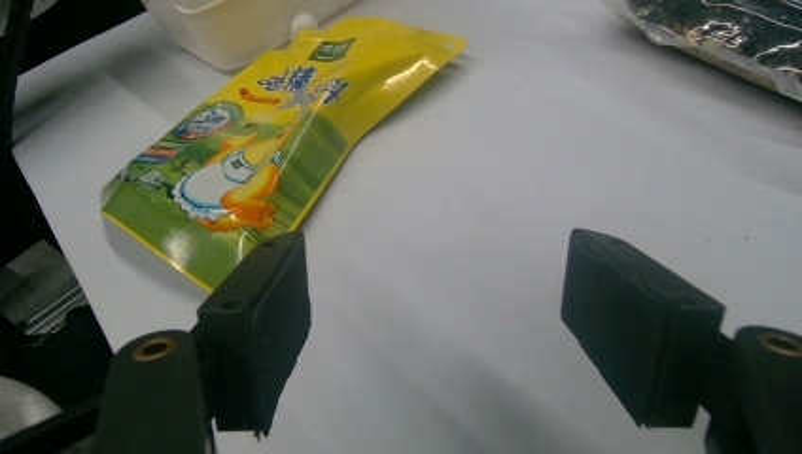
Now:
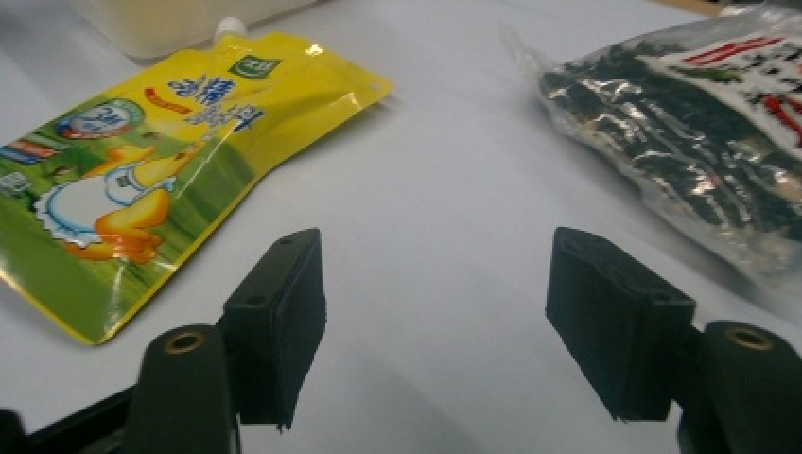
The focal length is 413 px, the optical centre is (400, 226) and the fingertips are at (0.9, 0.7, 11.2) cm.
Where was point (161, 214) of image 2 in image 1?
[273, 184]
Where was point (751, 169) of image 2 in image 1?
out of view
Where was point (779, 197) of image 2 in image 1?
out of view
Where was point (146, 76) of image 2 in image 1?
[238, 80]
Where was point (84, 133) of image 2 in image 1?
[197, 133]
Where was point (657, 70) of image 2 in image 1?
out of view
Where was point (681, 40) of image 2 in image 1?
out of view
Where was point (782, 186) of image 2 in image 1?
out of view
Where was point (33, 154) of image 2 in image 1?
[162, 155]
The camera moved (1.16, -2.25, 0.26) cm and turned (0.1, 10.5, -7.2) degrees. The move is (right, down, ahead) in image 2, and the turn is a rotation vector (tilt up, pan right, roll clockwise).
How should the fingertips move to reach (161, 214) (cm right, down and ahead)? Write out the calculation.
Same point in image 1: (273, 184)
Lens distortion: small
Without the rotation = (273, 184) rotated by (-0.1, -10.5, 7.2) degrees = (191, 160)
Parallax in y = 160 − 214 = -54 px
Pixels from centre = 160 − 226 = -66 px
Depth = (focal length × move down − pixels from centre × move ahead) / parallax = (413 × (-2.25) − (-66) × 0.26) / (-54) = (-929.25 − (-17.16)) / (-54) = -912.09 / (-54) = 16.9 cm
Right of the camera = (x − centre x) × depth / focal length = (161 − 400) × 16.9 / 413 = -9.8 cm
Down from the camera = (y − centre y) × depth / focal length = (214 − 226) × 16.9 / 413 = -0.5 cm
Offset = (right, down, depth) − fingertips = (-9.8, -0.5, 16.9) − (0.9, 0.7, 11.2) = (-10.7, -1.2, 5.7) cm
Would closing now pinch that exact spot? no
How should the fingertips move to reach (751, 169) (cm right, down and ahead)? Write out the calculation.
Same point in image 1: out of view, so can't triangulate
Depth ≈ 17.6 cm
Right of the camera ≈ 15.2 cm
Down from the camera ≈ -2.5 cm
Offset = (right, down, depth) − fingertips = (15.2, -2.5, 17.6) − (0.9, 0.7, 11.2) = (14.3, -3.2, 6.4) cm
Would closing now pinch that exact spot? no
